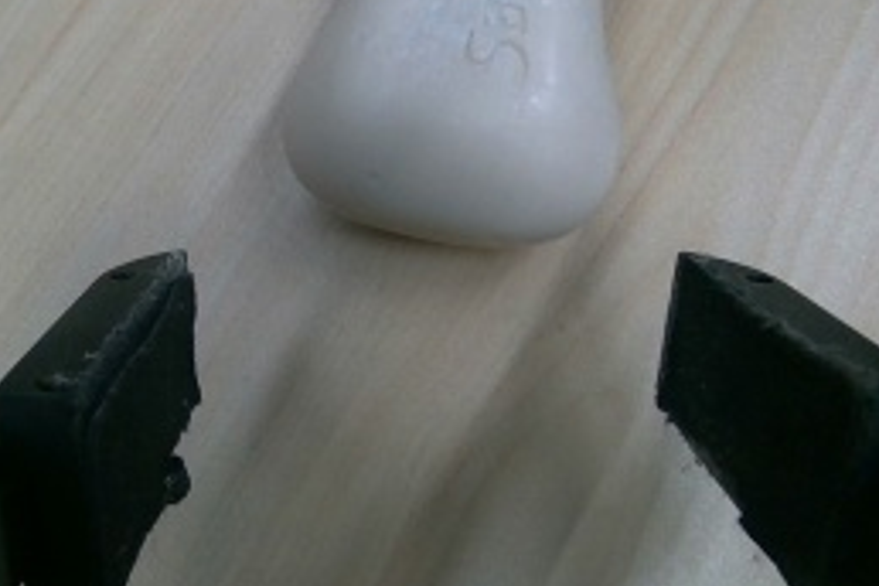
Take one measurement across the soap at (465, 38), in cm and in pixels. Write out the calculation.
Physical span ≈ 4.2 cm
Edges: (321, 26), (606, 51)
Span in pixels = sqrt((606 - 321)^2 + (51 - 26)^2) = 286 px
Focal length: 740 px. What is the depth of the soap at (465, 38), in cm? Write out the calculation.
Distance = focal length * physical span / span in pixels = 740 * 4.2 / 286 = 10.9 cm
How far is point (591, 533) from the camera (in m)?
0.121
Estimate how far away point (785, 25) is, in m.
0.138
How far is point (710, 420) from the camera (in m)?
0.088
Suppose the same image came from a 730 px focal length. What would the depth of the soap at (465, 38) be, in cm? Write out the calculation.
Distance = focal length * physical span / span in pixels = 730 * 4.2 / 286 = 10.7 cm
